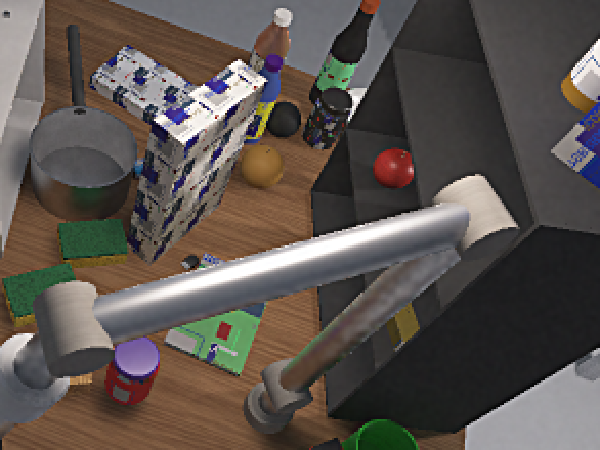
(1) Need depth of the point at (596, 189) from the camera. Roughly is fine. Reply in plain English.
Solution: Maybe 68 cm.
(2) How long would a straight line from the point at (334, 301) to the point at (29, 99) be? Roughly is fine. Reply in plain English.
Solution: Looks like 64 cm.
(3) What is the distance between the camera and the point at (547, 7)? Roughly is fine. Reply in plain English.
Solution: Looks like 84 cm.
(4) So which is further, the point at (138, 50) or the point at (338, 385)? Reply in plain English.
Solution: Probably the point at (138, 50).
(5) In this photo, does the point at (334, 301) lie less than 200 cm from the point the shot was taken from? Reply YES or NO.
Solution: YES
